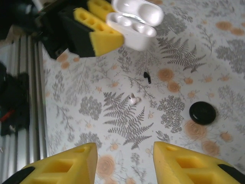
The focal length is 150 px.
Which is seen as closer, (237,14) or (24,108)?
(24,108)

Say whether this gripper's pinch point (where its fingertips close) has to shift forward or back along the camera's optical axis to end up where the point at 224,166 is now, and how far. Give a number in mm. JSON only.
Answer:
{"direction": "back", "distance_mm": 32}

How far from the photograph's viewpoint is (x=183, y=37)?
43.2 cm

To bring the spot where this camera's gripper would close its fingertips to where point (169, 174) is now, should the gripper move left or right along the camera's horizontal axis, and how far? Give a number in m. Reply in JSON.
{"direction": "right", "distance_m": 0.019}

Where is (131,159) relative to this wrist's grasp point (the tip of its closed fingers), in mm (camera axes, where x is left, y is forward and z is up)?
(-14, 199, -96)

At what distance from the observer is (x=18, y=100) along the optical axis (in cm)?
39.3

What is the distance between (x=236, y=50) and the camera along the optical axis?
375mm

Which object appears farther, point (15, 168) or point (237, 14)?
point (237, 14)

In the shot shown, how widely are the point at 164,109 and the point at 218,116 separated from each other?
0.355 feet

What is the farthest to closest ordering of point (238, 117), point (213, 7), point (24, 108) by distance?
point (213, 7) > point (24, 108) > point (238, 117)

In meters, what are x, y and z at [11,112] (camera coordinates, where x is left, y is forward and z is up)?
(0.297, 0.390, -0.053)

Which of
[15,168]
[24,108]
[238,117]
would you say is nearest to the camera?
[238,117]

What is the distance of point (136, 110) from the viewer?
34.3 centimetres

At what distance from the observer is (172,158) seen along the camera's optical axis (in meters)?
0.069

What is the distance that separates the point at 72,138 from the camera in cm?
33.7

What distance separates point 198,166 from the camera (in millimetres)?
67

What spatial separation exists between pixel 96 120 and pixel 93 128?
0.019 m

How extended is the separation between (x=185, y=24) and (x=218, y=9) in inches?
4.66

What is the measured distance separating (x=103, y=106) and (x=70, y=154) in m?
0.291

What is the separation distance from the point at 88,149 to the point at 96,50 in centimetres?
13.0

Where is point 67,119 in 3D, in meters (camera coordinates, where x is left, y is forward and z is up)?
(0.139, 0.366, -0.066)

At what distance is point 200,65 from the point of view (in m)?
0.371

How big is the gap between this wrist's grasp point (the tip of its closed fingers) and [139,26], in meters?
0.139

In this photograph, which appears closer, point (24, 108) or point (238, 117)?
point (238, 117)

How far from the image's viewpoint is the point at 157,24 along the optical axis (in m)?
0.173

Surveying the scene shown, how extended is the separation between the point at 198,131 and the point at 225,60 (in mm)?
201

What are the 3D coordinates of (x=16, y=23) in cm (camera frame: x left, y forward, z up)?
(16.2, 22.4, 10.3)
